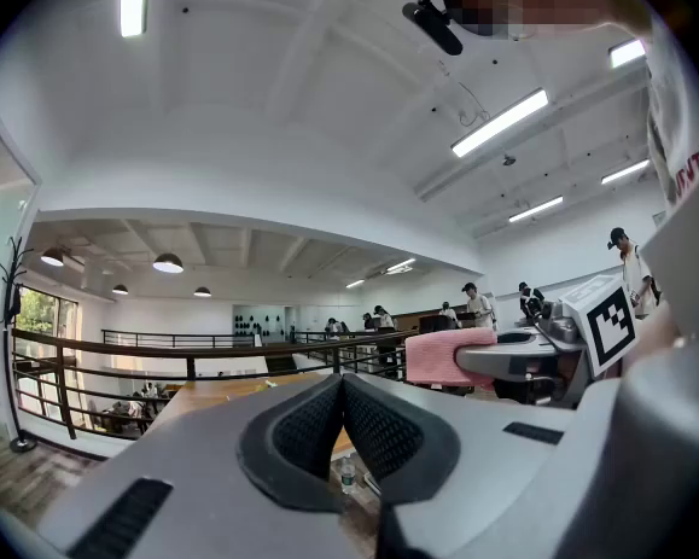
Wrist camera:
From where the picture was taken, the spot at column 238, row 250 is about 501.7 centimeters away.
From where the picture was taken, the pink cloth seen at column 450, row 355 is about 18.2 centimeters away.
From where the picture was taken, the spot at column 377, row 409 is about 7.0 centimeters away.
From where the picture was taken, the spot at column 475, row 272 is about 405.8 centimeters away.
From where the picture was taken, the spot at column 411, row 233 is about 278.6 centimeters away.
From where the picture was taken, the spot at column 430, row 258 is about 293.7 centimeters away.
